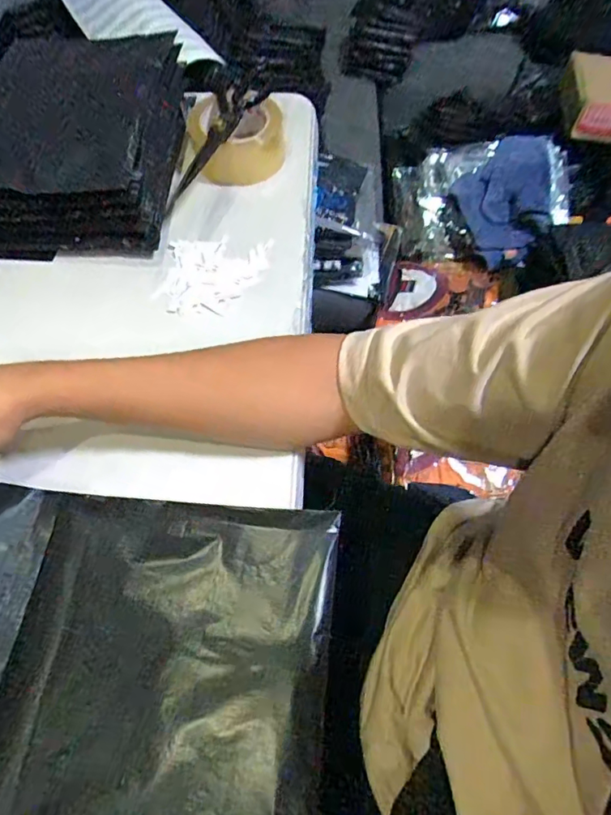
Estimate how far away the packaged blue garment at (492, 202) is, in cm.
100.4
